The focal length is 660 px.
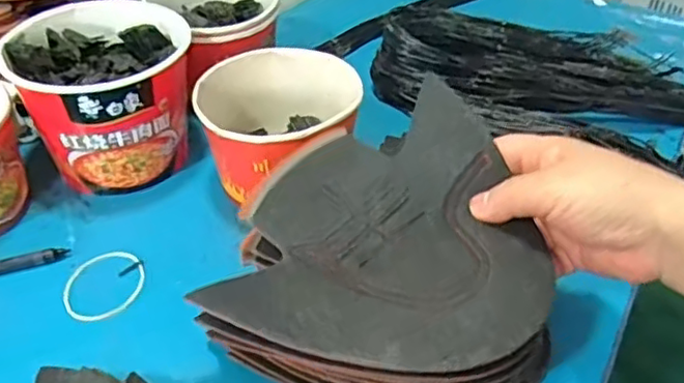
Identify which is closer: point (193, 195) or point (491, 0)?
point (193, 195)

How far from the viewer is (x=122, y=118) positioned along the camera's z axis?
0.468 metres

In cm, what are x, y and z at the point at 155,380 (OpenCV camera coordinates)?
(-10.8, 11.0, 38.7)

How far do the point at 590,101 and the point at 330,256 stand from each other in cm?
32.0

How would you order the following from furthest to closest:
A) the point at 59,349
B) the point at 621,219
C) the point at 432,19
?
the point at 432,19 > the point at 59,349 > the point at 621,219

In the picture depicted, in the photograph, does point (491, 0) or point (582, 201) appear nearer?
point (582, 201)

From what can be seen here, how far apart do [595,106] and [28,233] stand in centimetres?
46.6

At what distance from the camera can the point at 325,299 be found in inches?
13.52

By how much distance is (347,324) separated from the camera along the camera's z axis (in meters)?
0.329

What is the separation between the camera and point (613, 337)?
41.1 centimetres

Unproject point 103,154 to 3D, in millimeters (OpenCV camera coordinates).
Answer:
(-175, -27, 487)

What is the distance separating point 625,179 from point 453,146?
0.105 m

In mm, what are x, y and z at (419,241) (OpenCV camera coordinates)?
(43, 28, 365)

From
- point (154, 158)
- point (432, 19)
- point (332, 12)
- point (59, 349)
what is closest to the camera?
point (59, 349)

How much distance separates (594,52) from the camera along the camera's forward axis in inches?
25.38

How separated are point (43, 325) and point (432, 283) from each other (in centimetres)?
25.0

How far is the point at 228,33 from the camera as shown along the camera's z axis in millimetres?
546

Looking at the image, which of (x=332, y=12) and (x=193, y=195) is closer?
(x=193, y=195)

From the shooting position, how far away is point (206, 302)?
1.129ft

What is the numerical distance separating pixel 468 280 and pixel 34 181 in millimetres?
365

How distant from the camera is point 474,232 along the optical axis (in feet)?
1.208

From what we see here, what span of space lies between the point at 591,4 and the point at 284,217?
23.45 inches

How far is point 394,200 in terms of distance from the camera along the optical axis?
0.386 metres
